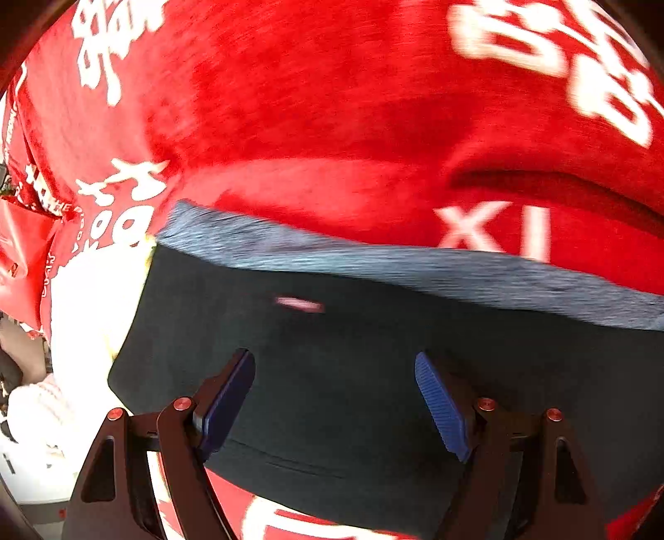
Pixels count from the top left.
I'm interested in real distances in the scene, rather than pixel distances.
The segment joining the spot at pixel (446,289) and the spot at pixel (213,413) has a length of 122 mm.
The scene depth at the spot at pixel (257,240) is 154 mm.
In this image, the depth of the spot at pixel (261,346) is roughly 141 mm.
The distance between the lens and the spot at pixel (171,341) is 158 mm.
